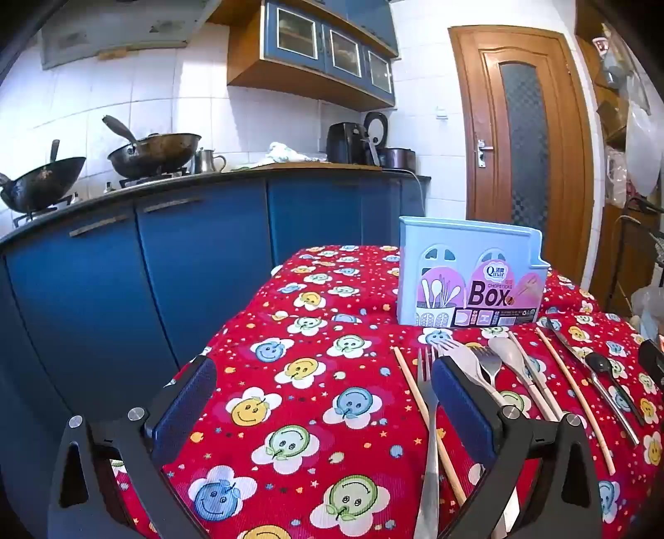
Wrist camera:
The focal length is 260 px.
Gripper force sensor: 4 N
### Which is farther out, the red flowered tablecloth near column 316, row 373 or point column 112, row 224?
Point column 112, row 224.

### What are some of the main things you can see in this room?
Pans, cabinets, a door, a patterned tablecloth, cutlery, chopsticks and a plastic box

### Point column 320, row 477 — depth?
Roughly 11 cm.

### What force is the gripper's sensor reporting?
The gripper's force sensor reports 4 N.

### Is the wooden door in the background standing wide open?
No, it's closed.

### hey which is further back, point column 307, row 493 or point column 412, row 356
Point column 412, row 356.

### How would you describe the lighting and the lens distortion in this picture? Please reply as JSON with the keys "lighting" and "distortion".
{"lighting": "bright", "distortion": "wide-angle, with curved edges"}

